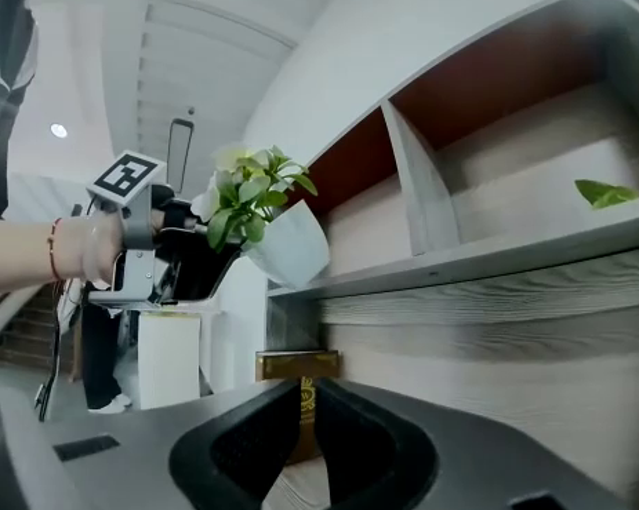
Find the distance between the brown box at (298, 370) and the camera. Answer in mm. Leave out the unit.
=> 333
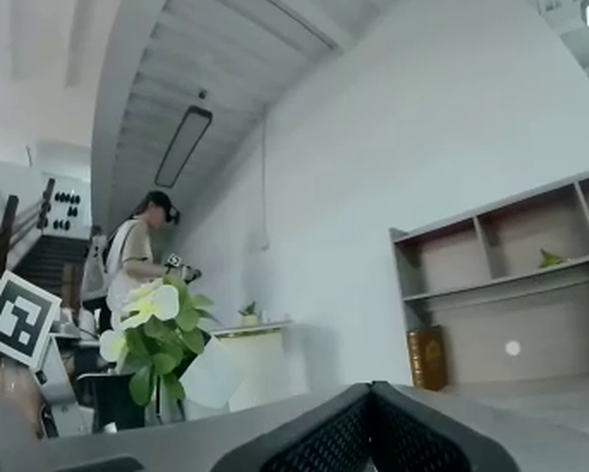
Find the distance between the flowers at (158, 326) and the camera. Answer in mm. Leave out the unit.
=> 213
